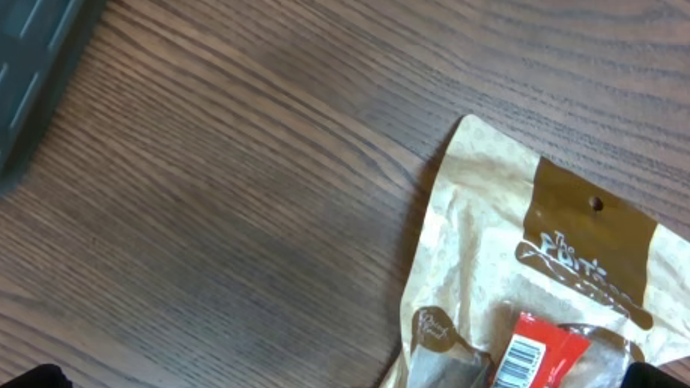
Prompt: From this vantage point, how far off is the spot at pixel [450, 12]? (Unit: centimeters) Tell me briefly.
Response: From where the picture was taken, the spot at pixel [450, 12] is about 24.3cm away.

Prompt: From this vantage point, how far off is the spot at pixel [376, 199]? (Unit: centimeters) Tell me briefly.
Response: From where the picture was taken, the spot at pixel [376, 199] is about 24.6cm away.

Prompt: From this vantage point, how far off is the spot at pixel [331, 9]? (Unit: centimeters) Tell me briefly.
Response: From where the picture was taken, the spot at pixel [331, 9] is about 24.2cm away.

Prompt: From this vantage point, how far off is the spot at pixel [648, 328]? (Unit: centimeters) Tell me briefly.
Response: From where the picture was taken, the spot at pixel [648, 328] is about 21.2cm away.

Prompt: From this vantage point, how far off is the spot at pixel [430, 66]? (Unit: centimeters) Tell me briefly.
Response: From where the picture was taken, the spot at pixel [430, 66] is about 24.4cm away.

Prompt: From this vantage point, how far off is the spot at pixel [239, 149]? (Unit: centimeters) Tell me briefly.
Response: From where the picture was taken, the spot at pixel [239, 149] is about 24.4cm away.

